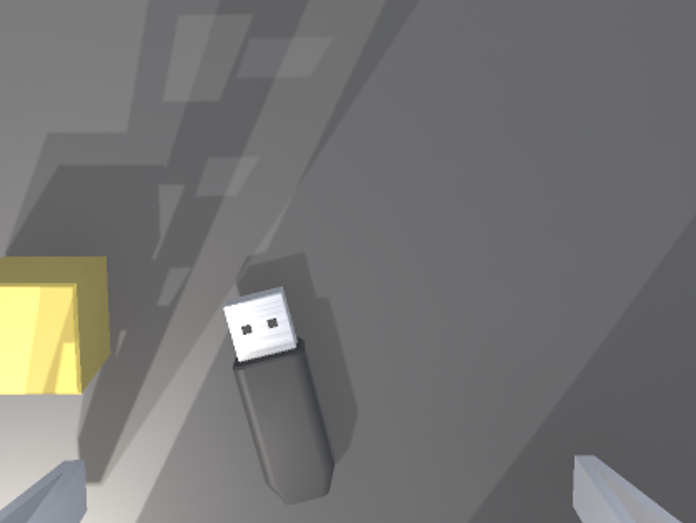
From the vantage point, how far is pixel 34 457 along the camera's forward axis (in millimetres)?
166

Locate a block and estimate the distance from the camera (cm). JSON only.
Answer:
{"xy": [34, 325], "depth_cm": 13.7}

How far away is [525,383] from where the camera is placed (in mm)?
166

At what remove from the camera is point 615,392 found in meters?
0.168

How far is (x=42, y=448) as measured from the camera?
165mm

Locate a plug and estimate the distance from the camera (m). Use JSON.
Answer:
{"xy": [280, 397], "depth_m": 0.154}

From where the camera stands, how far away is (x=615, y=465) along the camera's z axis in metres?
0.172

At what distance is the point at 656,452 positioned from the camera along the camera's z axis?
172 mm
